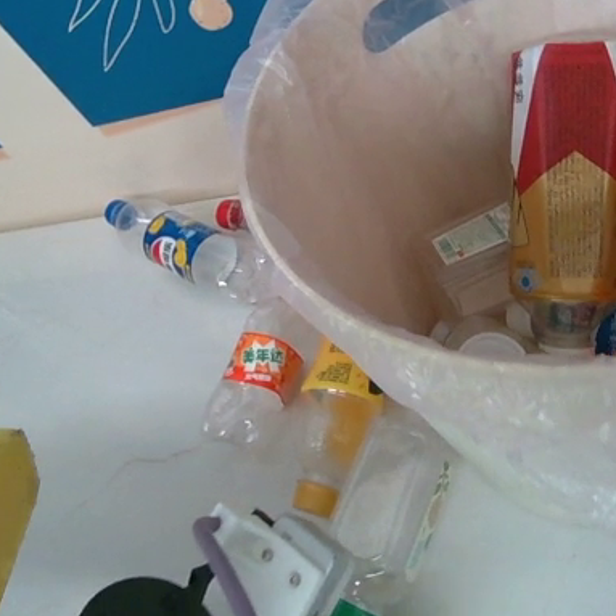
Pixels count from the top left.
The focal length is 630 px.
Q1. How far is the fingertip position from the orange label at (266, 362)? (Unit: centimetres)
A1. My estimate: 41.2 centimeters.

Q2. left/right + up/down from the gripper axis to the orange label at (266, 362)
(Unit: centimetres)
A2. The gripper should go 6.0 centimeters left and 23.9 centimeters down.

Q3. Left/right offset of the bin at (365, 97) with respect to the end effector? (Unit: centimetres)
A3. 1.2 centimeters right, approximately.

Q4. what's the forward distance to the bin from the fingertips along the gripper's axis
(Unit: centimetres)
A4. About 28.4 centimeters along the axis.

